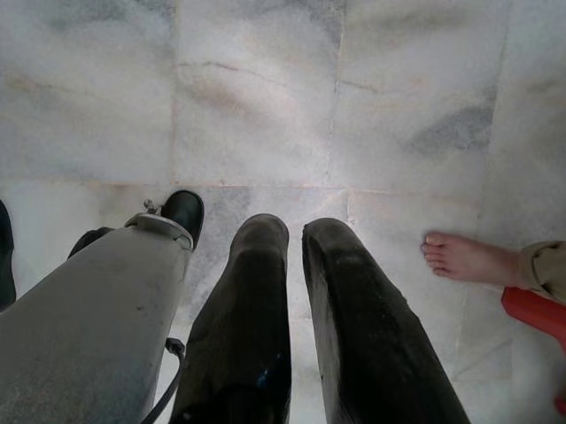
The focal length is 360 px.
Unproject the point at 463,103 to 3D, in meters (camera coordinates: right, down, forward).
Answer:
(0.350, -0.211, 0.680)

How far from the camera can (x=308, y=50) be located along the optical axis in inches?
24.80

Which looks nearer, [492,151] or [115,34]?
[115,34]

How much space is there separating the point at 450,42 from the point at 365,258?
0.739 metres

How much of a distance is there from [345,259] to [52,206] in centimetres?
68.3

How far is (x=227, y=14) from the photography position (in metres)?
0.606

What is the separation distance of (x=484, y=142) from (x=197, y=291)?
0.632 meters

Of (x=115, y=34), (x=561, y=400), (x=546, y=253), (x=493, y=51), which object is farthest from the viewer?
(x=561, y=400)

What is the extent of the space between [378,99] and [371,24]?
135 mm

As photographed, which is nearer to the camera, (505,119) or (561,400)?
(505,119)

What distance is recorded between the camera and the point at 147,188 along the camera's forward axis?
24.84 inches

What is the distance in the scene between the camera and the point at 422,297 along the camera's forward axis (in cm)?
71.8

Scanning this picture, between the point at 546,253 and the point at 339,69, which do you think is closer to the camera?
the point at 546,253

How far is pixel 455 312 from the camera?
73.0cm

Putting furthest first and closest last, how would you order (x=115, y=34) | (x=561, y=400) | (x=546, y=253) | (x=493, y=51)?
1. (x=561, y=400)
2. (x=493, y=51)
3. (x=115, y=34)
4. (x=546, y=253)

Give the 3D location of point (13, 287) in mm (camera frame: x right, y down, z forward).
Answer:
(-482, 135, 629)

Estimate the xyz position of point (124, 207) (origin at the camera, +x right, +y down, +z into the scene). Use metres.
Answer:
(-0.283, -0.008, 0.630)

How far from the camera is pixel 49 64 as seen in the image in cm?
58.3

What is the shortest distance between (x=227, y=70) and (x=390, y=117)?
1.021ft

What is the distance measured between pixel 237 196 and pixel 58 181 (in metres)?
0.310

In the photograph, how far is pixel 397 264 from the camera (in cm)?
70.2

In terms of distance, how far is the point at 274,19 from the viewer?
61.7cm

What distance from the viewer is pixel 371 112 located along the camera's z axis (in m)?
0.658
